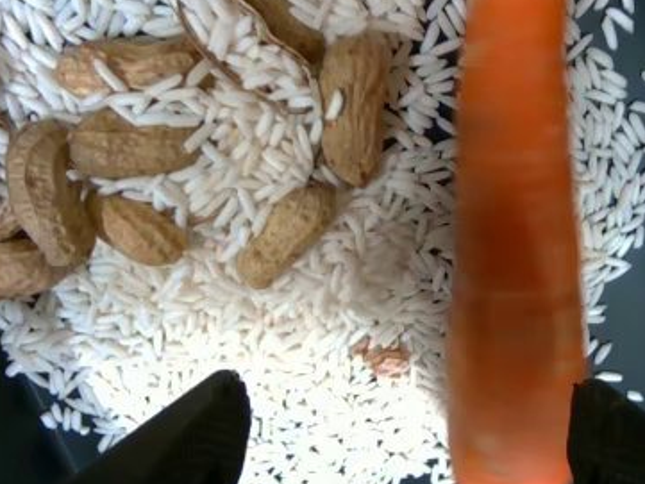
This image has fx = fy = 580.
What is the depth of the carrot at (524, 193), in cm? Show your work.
Actual size: about 2.1 cm
Edges: (457, 195), (570, 192)
Size in pixels = sqrt((570 - 457)^2 + (195 - 192)^2) = 113 px
Distance = focal length * actual size / size in pixels = 580 * 2.1 / 113 = 10.8 cm
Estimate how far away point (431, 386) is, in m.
0.142
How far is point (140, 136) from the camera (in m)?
0.106
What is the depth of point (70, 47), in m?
0.107
